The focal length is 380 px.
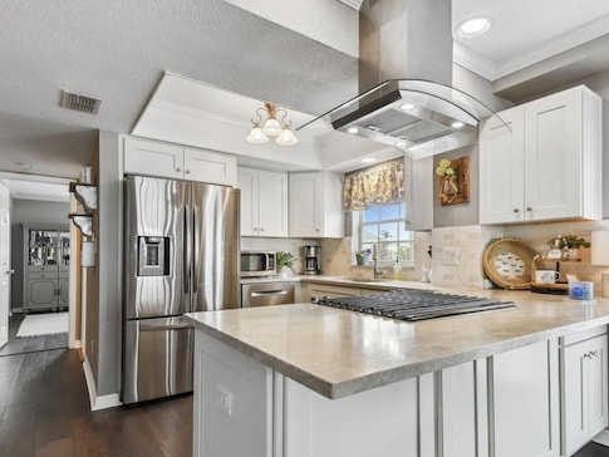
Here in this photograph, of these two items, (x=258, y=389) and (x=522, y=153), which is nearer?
(x=258, y=389)

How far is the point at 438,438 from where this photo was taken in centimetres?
133

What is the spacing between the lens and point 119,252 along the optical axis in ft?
10.4

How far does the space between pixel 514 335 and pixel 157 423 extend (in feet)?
8.38

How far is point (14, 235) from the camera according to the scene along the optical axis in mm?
8121

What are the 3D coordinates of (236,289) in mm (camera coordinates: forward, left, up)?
(3544, 626, -570)

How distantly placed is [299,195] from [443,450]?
3641 mm

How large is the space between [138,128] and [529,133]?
297 cm

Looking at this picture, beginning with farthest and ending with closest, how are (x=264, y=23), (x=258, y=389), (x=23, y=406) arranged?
(x=23, y=406) → (x=264, y=23) → (x=258, y=389)

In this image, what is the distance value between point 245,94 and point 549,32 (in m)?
1.87

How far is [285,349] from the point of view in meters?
1.00

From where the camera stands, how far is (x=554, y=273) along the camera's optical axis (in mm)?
2418

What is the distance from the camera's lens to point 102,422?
2.77 metres

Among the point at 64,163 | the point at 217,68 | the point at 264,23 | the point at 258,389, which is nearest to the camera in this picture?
the point at 258,389

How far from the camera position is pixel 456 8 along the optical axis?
2001mm

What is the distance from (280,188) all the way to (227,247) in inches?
55.6

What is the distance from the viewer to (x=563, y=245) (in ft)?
7.87

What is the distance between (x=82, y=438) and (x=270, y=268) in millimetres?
2472

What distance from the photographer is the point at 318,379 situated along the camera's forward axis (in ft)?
2.53

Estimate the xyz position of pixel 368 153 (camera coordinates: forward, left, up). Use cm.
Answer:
(393, -67, 78)

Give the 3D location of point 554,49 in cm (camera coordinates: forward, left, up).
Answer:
(235, -158, 113)

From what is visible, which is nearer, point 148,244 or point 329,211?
point 148,244

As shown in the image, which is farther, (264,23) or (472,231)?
(472,231)
